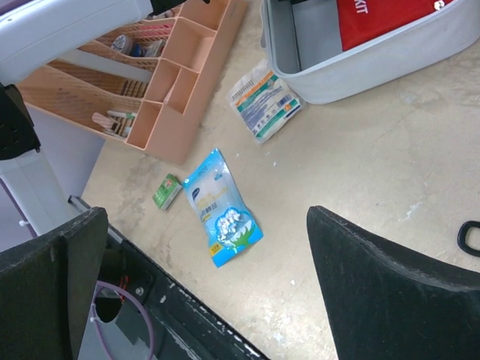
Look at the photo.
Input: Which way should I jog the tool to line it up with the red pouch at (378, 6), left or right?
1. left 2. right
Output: 2
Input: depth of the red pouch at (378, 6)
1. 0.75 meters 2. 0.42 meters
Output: 2
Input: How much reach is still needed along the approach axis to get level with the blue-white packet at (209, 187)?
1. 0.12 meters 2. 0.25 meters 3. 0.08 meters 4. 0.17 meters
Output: 2
